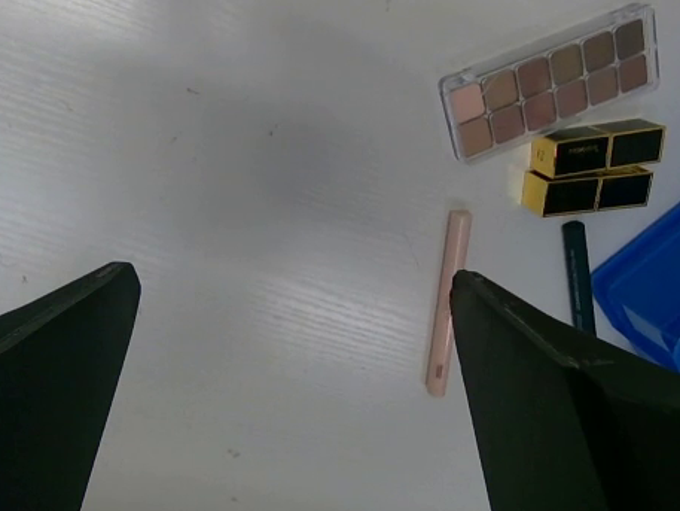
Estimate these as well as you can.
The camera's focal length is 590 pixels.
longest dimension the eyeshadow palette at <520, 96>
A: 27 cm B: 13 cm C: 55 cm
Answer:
B: 13 cm
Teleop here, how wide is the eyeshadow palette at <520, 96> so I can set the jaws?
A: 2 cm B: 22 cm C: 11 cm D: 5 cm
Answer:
D: 5 cm
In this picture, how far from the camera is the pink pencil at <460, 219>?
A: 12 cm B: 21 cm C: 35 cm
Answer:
C: 35 cm
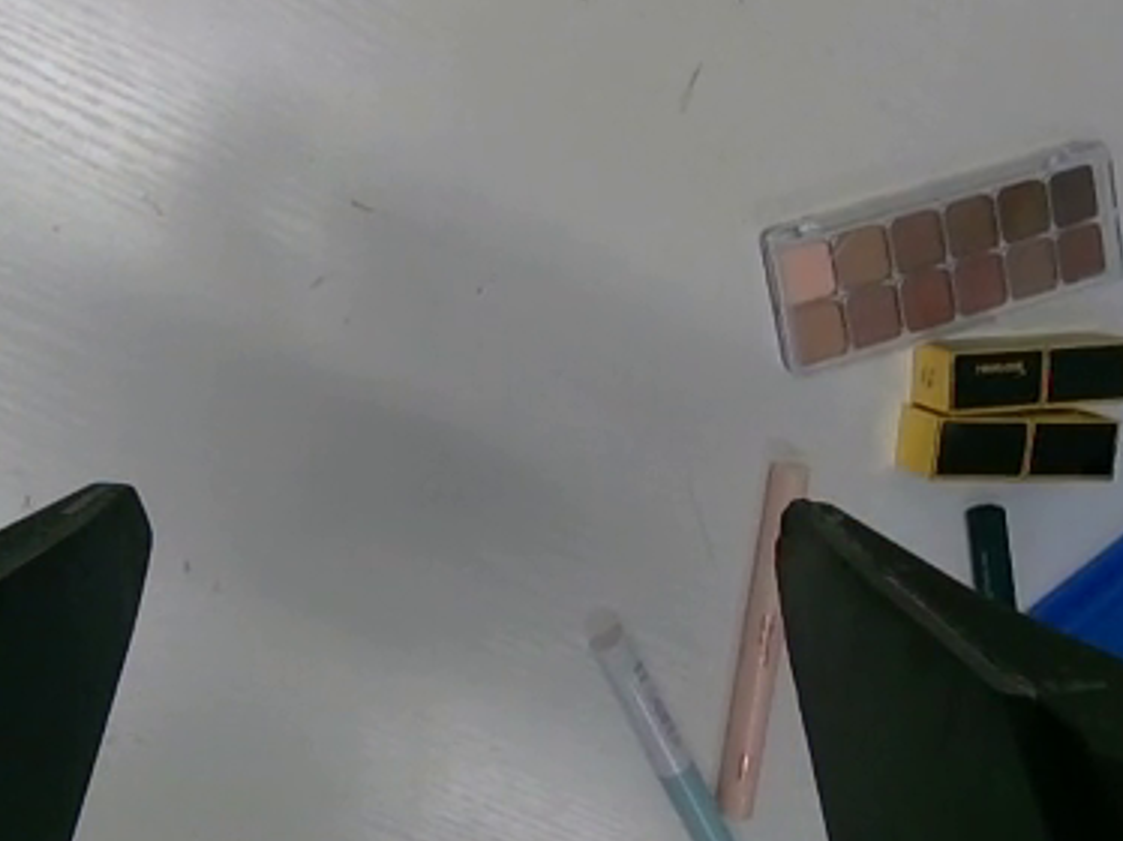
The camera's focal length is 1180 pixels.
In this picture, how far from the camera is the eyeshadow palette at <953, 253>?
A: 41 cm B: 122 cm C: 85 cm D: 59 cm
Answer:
A: 41 cm
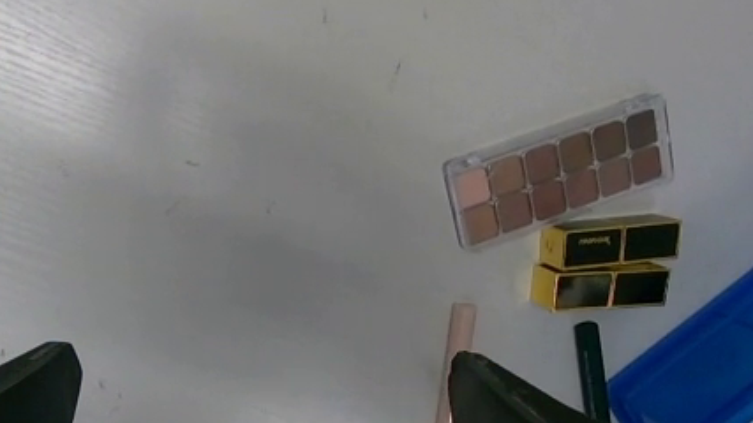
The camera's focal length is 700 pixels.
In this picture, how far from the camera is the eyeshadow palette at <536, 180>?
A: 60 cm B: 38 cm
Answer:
B: 38 cm
